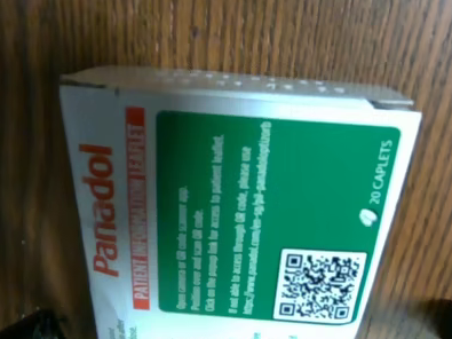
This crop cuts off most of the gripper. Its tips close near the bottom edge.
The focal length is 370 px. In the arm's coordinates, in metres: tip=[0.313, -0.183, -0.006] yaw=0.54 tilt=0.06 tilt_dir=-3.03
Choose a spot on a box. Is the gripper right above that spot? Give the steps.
Box: at (238, 170)
Where the gripper would land: (239, 314)
Gap right in the image ≈ 0.002 m
Gap up in the image ≈ 0.051 m
Image right, in the arm's axes = (cos(yaw), sin(yaw)) = (cos(0.54), sin(0.54)) = (0.858, 0.514)
Image up, in the arm's axes = (-sin(yaw), cos(yaw)) = (-0.514, 0.858)
Move = gap right × image right + gap up × image up = 0.002 × (0.858, 0.514) + 0.051 × (-0.514, 0.858) = (-0.024, 0.045) m
Target = tip + move = (0.313, -0.183) + (-0.024, 0.045) = (0.289, -0.138) m
Distance to move = √((-0.024)² + 0.045²) = 0.051 m
Lined up (within 0.02 m)? 0.051 ≥ 0.02, so no
